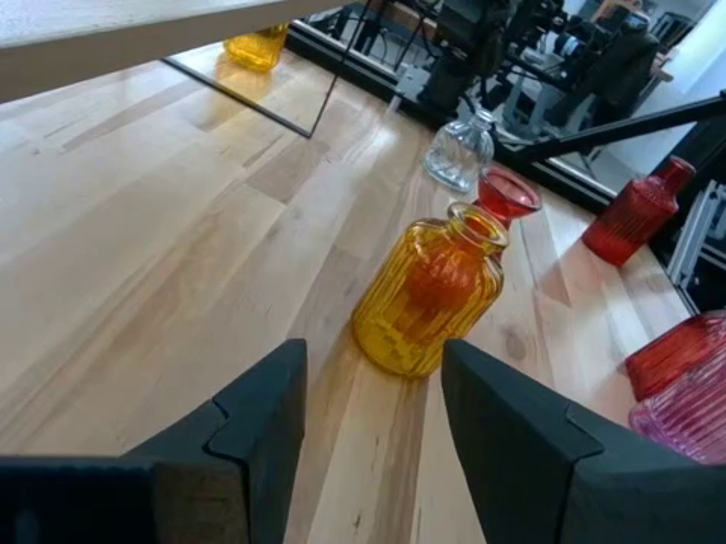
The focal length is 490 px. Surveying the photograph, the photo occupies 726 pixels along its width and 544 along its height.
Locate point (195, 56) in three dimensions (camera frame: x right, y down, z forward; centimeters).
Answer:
(-17.8, -22.9, 51.1)

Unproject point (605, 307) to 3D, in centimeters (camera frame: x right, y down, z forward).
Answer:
(23.7, 3.5, 49.0)

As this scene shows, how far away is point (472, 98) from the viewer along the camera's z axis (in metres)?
0.690

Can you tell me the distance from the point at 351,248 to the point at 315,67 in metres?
0.410

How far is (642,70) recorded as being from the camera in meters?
2.453

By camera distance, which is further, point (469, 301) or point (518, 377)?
point (469, 301)

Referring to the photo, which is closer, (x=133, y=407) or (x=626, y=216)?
(x=133, y=407)

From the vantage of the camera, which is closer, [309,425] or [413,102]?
[309,425]

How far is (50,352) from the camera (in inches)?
7.84

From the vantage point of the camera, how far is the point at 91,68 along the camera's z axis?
0.110 m

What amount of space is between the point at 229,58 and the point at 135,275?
0.388 m

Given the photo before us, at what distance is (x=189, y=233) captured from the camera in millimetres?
297

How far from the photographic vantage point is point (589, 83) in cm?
244.5

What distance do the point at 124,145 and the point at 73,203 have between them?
8.1 centimetres

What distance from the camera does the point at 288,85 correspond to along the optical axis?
1.861ft

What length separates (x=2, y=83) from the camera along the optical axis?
0.281ft

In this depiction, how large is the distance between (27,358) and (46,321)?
0.021 metres
